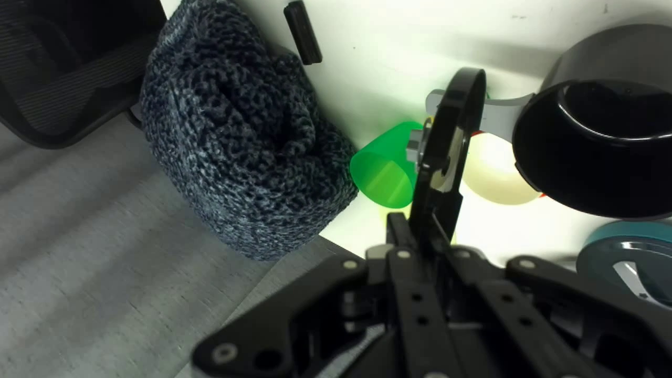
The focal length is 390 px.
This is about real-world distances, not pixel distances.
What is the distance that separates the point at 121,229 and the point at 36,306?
273 mm

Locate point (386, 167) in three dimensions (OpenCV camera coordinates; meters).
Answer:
(0.059, -0.027, 0.465)

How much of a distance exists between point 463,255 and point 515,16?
261 mm

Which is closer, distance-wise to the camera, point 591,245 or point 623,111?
point 623,111

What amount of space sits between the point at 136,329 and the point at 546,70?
40.46 inches

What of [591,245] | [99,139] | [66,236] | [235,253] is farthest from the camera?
[99,139]

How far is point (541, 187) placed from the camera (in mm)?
300

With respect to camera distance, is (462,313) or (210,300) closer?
(462,313)

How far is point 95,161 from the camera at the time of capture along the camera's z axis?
1309mm

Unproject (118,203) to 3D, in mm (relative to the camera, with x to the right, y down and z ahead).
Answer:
(-687, 44, 1206)

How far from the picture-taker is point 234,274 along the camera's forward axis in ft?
3.38

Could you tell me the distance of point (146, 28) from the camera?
147.4 centimetres

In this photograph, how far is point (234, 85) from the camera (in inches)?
15.35

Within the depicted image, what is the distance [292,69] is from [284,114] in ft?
0.20

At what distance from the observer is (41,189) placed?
1240 millimetres

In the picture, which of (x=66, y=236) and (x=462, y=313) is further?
(x=66, y=236)

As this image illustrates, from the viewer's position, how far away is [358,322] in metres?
0.12

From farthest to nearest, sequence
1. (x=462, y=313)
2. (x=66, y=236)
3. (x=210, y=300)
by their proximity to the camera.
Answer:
1. (x=66, y=236)
2. (x=210, y=300)
3. (x=462, y=313)

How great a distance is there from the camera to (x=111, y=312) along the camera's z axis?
992 millimetres

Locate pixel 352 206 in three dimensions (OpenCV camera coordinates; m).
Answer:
(0.023, 0.026, 0.621)

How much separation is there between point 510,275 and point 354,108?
0.38 m

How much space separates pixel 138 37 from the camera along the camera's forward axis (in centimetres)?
145.1

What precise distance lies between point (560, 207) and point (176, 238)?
101.2cm
